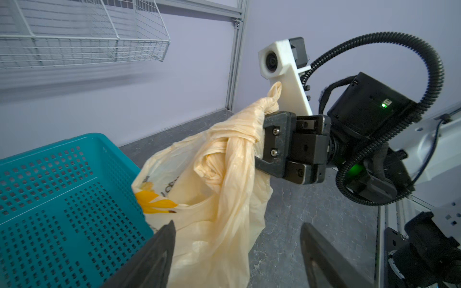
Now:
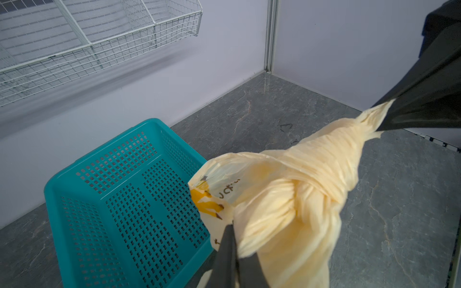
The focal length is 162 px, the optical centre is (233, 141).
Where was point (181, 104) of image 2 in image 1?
[136, 125]
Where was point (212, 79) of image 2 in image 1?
[174, 106]
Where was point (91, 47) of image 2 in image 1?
[33, 39]
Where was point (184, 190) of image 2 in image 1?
[119, 219]
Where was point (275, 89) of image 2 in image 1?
hidden
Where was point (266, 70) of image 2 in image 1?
[227, 108]
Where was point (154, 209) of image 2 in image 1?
[71, 244]
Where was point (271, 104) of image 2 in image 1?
hidden
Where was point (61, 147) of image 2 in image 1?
out of view
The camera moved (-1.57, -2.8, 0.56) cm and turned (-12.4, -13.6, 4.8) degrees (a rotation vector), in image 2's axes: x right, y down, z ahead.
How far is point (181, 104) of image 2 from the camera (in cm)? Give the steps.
Match in image 1: (136, 125)
Lens distortion: small
Corrected for the turn = (136, 125) rotated by (12.4, 13.6, -4.8) degrees = (178, 98)
Disparity in y = 98 − 104 = -6 px, too small to triangulate
Depth ≈ 60.7 cm
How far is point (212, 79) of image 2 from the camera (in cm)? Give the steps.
Match in image 1: (174, 106)
Lens distortion: small
Corrected for the turn = (174, 106) rotated by (12.4, 13.6, -4.8) degrees = (208, 74)
Disparity in y = 74 − 79 = -5 px, too small to triangulate
Depth ≈ 64.9 cm
